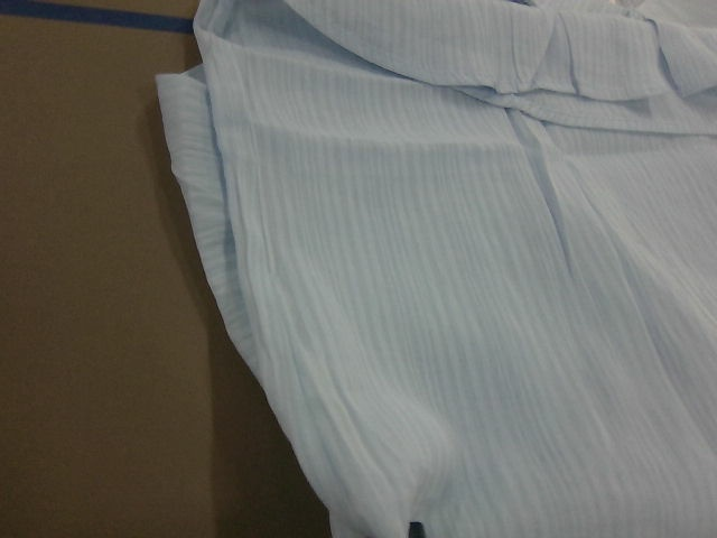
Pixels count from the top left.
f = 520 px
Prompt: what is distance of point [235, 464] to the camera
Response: 17.9 cm

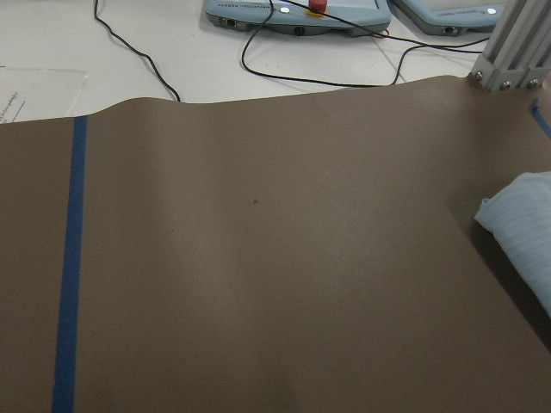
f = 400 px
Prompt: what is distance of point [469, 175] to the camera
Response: 31.7 cm

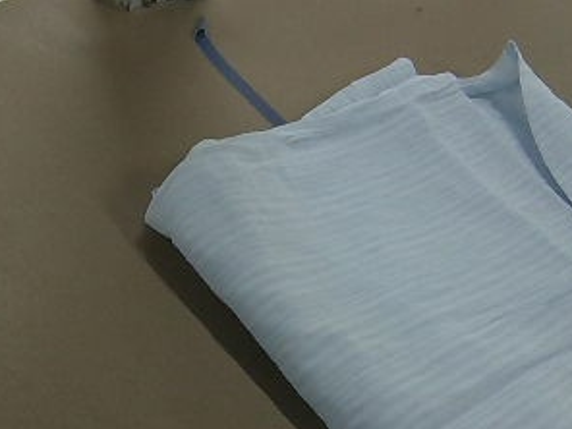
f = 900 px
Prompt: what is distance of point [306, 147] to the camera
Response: 47.2 cm

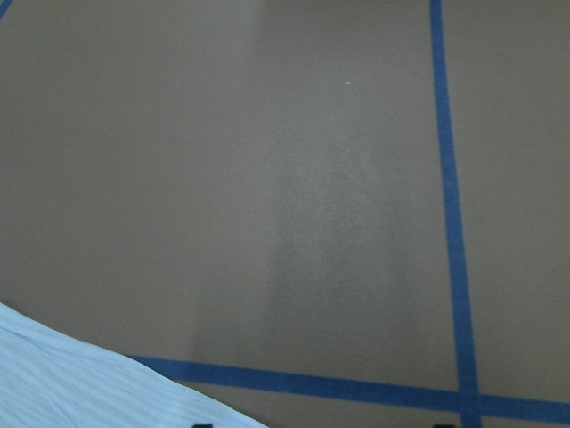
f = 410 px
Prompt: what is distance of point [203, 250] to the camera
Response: 25.5 cm

